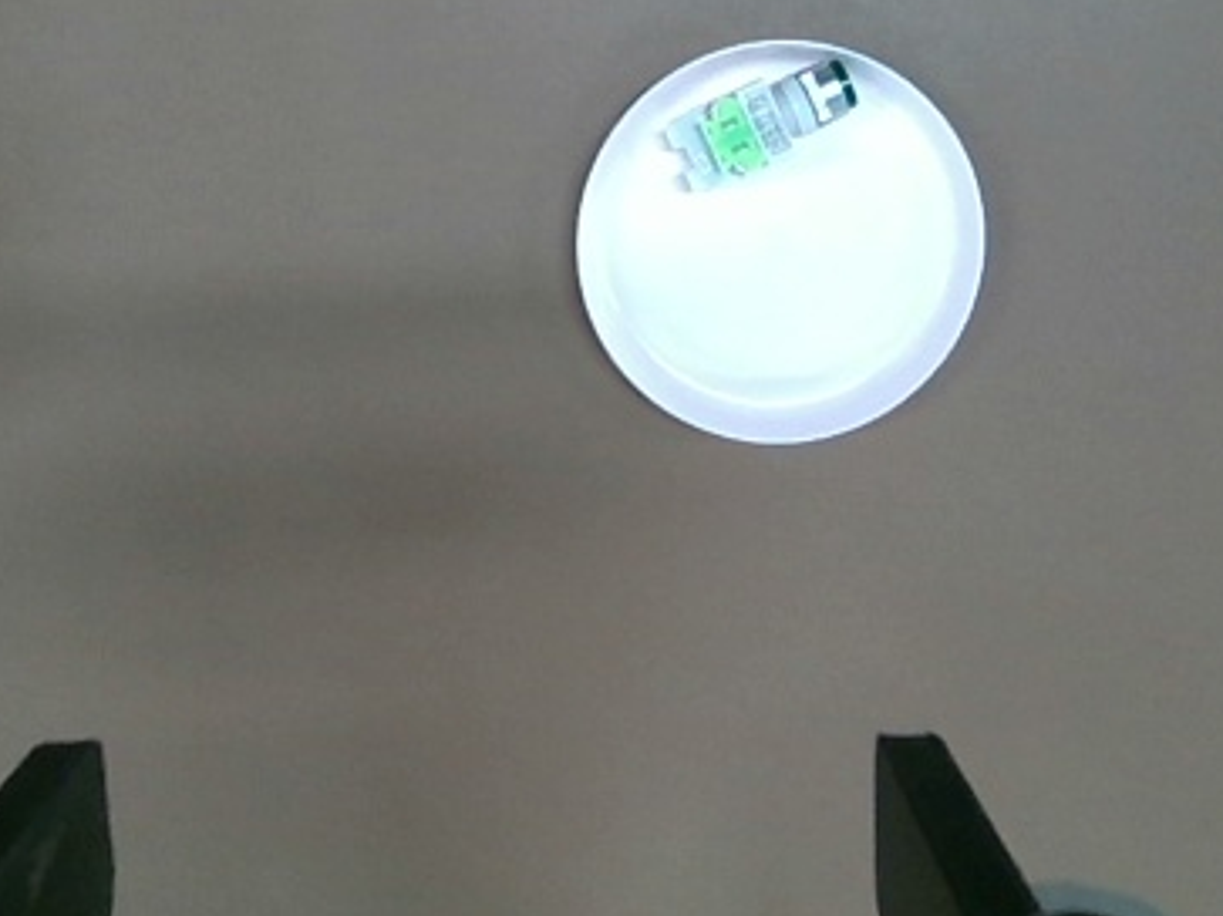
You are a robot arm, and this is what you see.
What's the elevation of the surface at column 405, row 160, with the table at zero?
0.0 in.
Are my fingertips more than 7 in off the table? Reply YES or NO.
YES.
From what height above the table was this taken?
23.9 in.
